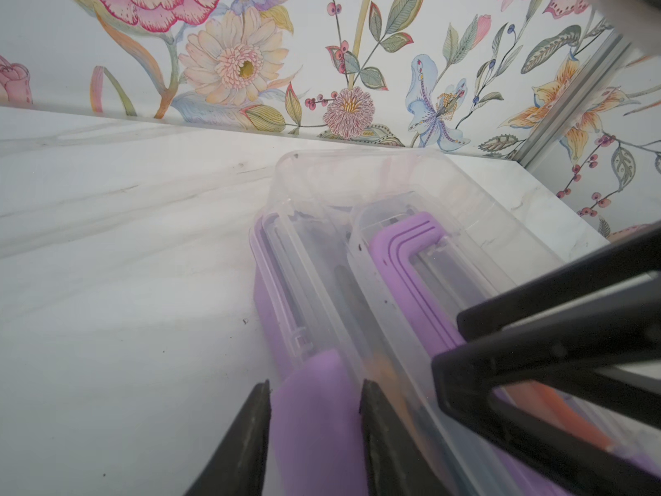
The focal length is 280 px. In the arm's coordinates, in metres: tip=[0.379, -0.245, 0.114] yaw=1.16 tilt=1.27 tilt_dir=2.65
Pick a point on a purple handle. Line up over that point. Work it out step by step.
Purple handle: pixel (404, 238)
Spot straight below the gripper: (269, 464)
Gap right in the picture ≈ 0.041 m
Gap up in the picture ≈ 0.066 m
Picture right, in the arm's axes = (cos(yaw), sin(yaw)) = (cos(1.16), sin(1.16)) = (0.399, 0.917)
Picture up, in the arm's axes = (-sin(yaw), cos(yaw)) = (-0.917, 0.399)
Move = gap right × picture right + gap up × picture up = 0.041 × (0.399, 0.917) + 0.066 × (-0.917, 0.399) = (-0.044, 0.064) m
Target = tip + move = (0.379, -0.245) + (-0.044, 0.064) = (0.335, -0.181) m
Distance to move = √((-0.044)² + 0.064²) = 0.078 m
Lined up to begin with (within 0.02 m)? 0.078 ≥ 0.02, so no
